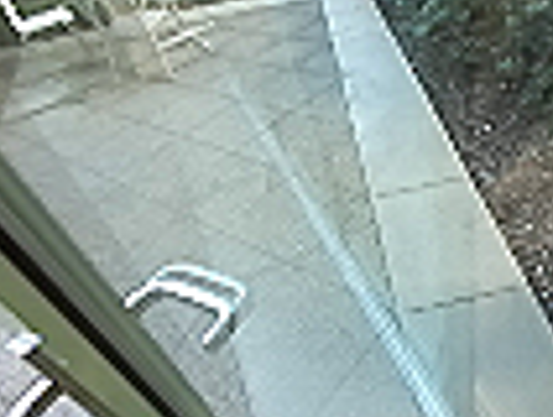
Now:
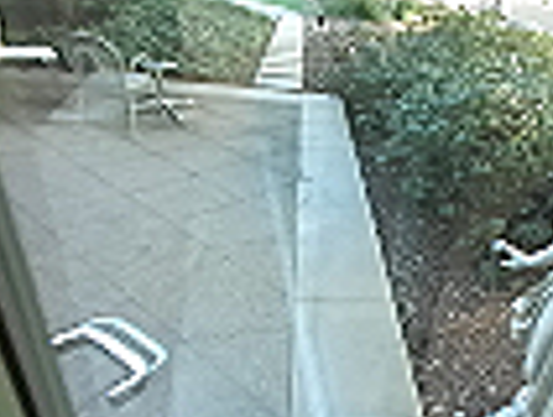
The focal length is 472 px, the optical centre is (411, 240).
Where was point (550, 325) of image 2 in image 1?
out of view
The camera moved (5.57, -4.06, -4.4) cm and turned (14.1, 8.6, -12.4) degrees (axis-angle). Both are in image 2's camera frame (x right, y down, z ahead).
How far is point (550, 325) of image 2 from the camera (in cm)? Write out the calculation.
In image 1: out of view, so can't triangulate
Estimated depth ≈ 120.9 cm
